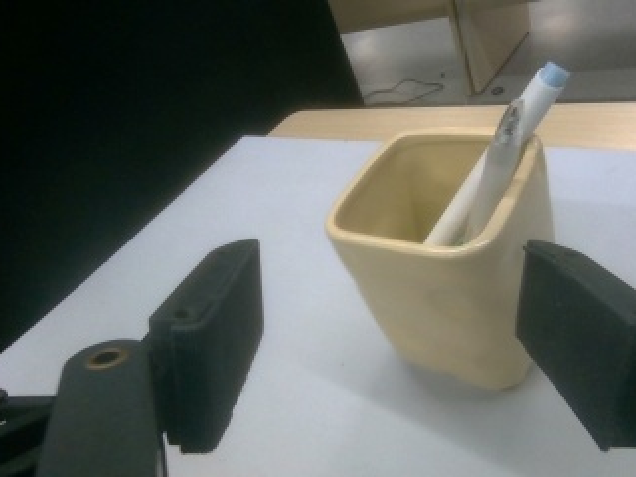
**Between the surface at (605, 60) and the surface at (285, 318), which is nearer the lens?**
the surface at (285, 318)

**distance from camera to the surface at (340, 283), in cm?**
33.4 cm

**I want the depth gap: how far behind the surface at (309, 275) is the surface at (273, 108), in cm?**
114.8 cm

**Need to know if the surface at (446, 40) is further from the camera than the surface at (199, 245). Write 1 for yes and 0 for no.**
1

**I need the actual distance from the surface at (199, 245) to the surface at (340, 283), not the on-screen one. Give it in cm.**
19.3 cm

**how far between the surface at (309, 275) and the surface at (605, 60)
Give it in cm.**
175.5 cm

